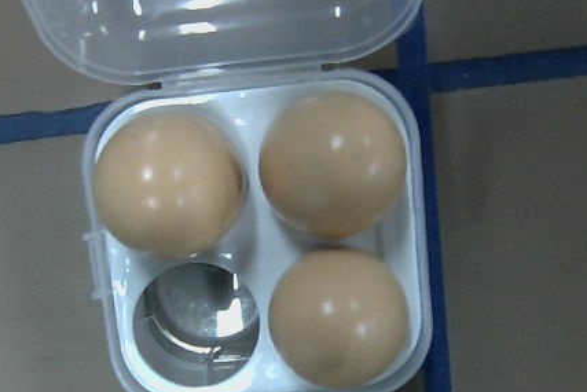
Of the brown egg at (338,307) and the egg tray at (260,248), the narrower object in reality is the brown egg.
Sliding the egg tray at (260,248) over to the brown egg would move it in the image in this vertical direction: down.
